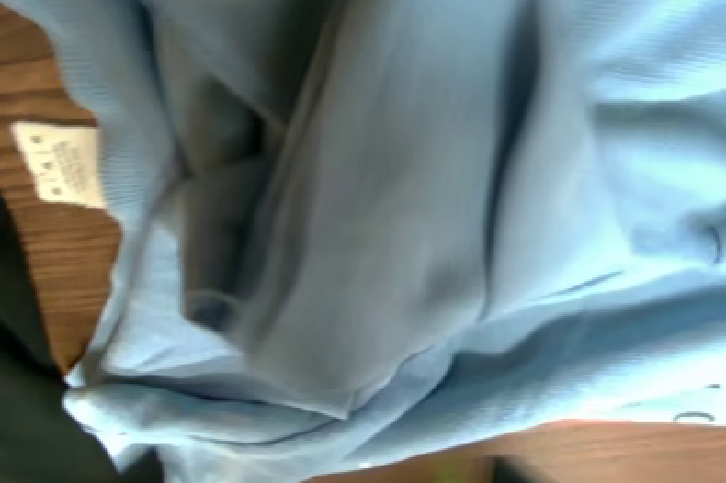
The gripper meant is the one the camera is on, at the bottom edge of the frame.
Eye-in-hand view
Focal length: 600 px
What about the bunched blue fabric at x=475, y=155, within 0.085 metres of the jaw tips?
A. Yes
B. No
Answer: A
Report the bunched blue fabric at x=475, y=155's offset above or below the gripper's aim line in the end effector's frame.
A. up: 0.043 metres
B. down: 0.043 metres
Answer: A
